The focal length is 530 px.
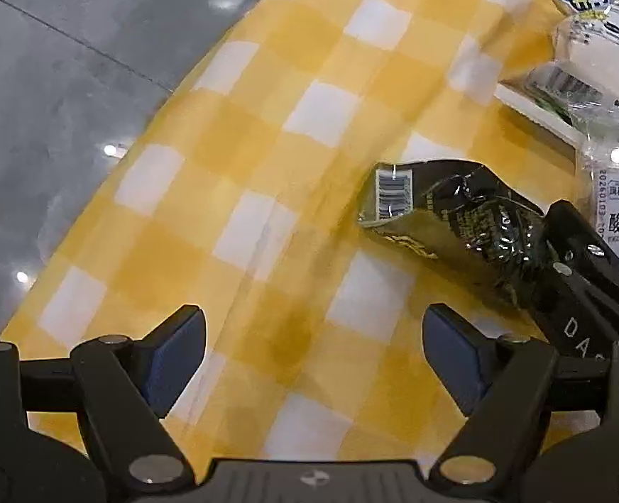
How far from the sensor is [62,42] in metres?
0.670

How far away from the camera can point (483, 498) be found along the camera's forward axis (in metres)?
0.059

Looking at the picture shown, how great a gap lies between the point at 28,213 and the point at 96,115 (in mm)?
160

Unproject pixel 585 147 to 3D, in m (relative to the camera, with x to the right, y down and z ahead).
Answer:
(0.115, -0.041, 0.197)

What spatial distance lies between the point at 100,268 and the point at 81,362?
0.122m

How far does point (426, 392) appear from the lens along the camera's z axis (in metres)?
0.204

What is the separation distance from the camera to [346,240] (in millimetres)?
215

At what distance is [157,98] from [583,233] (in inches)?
24.23

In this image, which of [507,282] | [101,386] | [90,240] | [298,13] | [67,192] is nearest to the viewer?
[101,386]

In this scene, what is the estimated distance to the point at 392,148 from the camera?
22.6 cm

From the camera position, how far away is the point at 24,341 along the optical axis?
7.77 inches

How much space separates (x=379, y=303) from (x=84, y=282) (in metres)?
0.120

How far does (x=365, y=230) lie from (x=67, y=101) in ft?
1.945

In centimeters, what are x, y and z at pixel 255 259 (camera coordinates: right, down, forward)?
(-2.1, 0.3, 20.9)

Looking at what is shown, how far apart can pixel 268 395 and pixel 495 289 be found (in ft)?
0.313

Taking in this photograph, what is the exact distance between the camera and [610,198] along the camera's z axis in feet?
0.635

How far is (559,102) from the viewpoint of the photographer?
0.692 ft

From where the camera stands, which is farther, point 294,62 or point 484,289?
point 294,62

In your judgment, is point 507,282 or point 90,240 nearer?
point 507,282

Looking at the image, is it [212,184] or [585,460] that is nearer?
[585,460]

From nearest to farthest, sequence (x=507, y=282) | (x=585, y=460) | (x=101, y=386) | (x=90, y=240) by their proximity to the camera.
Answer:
(x=585, y=460) < (x=101, y=386) < (x=507, y=282) < (x=90, y=240)

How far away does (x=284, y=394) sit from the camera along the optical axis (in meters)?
0.199

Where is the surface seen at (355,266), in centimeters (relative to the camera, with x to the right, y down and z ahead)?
(1.8, 0.6, 21.3)
